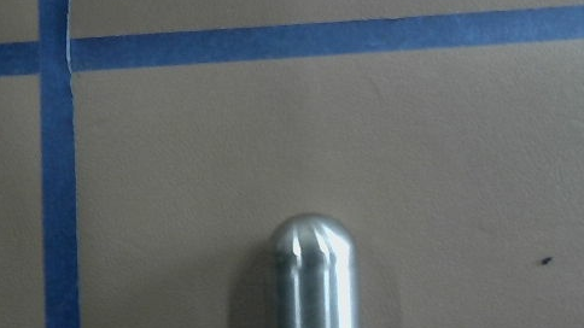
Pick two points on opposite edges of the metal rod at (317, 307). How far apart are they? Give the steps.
Physical size: about 2.2 cm
Edge pixels: (274, 309), (358, 307)
Size in the image = sqrt((358 - 274)^2 + (309 - 307)^2) = 84 px
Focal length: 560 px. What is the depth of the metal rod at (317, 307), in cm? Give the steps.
Distance from the camera = focal length * physical size / size in the image = 560 * 2.2 / 84 = 14.7 cm
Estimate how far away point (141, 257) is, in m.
0.158
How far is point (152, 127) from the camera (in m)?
0.161
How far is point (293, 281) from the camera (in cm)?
14.2
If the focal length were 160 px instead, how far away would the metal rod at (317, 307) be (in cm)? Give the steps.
Distance from the camera = focal length * physical size / size in the image = 160 * 2.2 / 84 = 4.2 cm
